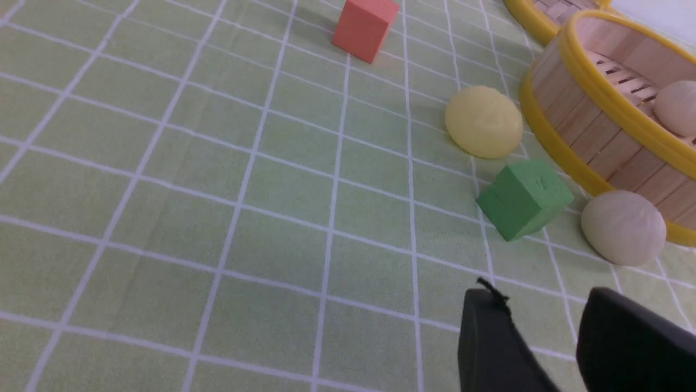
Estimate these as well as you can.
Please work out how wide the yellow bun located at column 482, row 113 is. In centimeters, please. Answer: 5.6 centimeters
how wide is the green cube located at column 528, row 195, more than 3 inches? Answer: no
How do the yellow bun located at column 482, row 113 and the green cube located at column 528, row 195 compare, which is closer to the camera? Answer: the green cube
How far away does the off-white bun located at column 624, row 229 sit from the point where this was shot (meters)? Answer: 0.308 meters
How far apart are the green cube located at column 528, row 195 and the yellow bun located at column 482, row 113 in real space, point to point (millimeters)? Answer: 73 millimeters
